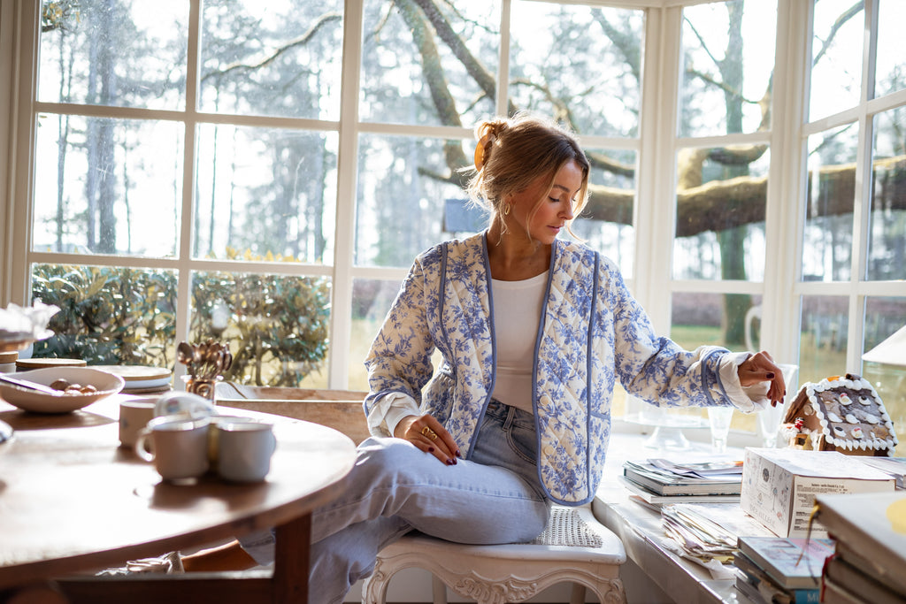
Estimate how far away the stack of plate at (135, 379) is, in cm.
214.1
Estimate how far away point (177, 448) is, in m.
0.946
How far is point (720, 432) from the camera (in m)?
2.373
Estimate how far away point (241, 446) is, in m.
0.937
